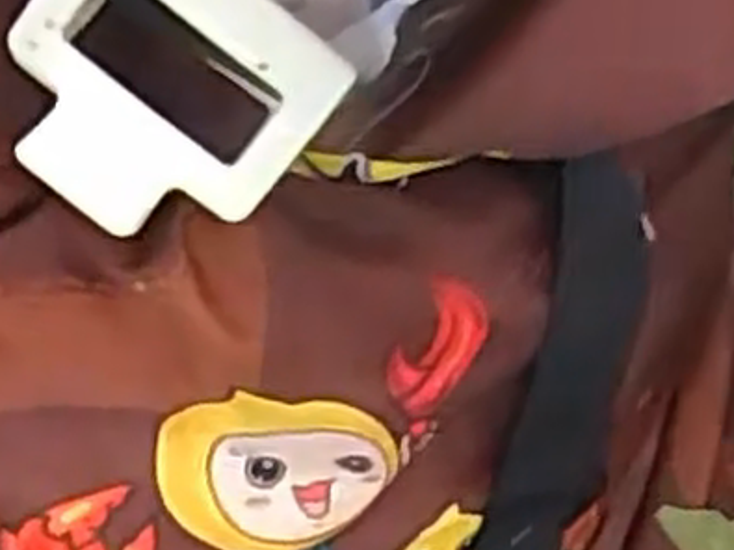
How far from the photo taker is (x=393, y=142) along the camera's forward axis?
0.811 ft

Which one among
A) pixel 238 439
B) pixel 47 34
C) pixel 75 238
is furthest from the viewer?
pixel 238 439

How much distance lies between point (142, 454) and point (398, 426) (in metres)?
0.06

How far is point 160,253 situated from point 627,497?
0.665ft

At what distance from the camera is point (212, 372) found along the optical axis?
0.29 metres

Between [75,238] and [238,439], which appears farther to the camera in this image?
[238,439]

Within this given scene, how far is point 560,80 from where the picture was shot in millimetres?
231

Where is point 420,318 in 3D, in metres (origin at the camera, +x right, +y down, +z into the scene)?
(0.012, 0.010, 0.304)

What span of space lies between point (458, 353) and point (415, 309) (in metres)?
0.02

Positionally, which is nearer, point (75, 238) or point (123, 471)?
point (75, 238)

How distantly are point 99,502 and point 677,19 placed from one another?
176 millimetres

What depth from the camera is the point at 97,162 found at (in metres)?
0.23

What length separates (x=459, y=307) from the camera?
1.009ft

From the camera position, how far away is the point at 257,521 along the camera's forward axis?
12.72 inches

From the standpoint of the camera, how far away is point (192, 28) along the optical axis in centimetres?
21.9

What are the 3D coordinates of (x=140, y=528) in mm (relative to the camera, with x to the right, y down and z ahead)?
(-54, 60, 323)

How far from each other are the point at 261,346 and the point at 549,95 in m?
0.09

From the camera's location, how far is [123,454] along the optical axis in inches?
12.50

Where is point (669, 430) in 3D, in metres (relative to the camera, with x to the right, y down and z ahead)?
(0.092, 0.047, 0.421)

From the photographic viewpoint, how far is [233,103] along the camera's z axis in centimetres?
22.3

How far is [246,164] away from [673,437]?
23.6cm

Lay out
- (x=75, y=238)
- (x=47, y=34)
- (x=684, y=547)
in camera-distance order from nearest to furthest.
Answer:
(x=47, y=34)
(x=75, y=238)
(x=684, y=547)

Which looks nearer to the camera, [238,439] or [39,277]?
[39,277]
